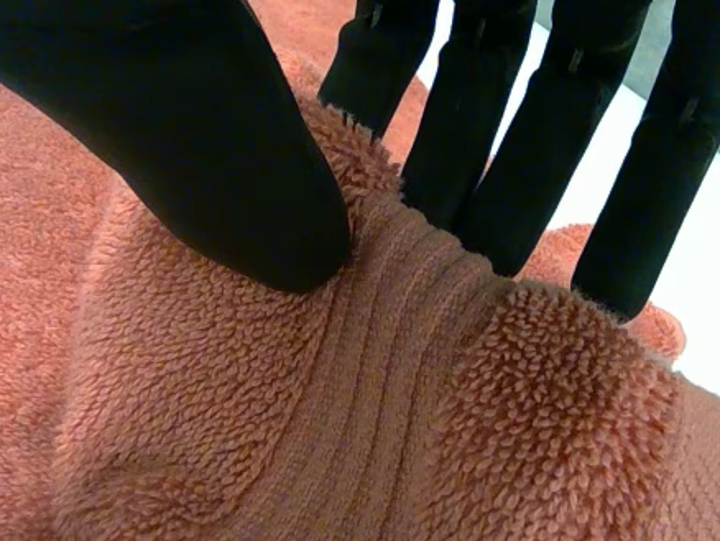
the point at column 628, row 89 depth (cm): 63
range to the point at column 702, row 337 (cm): 30
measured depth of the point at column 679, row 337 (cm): 28
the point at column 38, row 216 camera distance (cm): 17
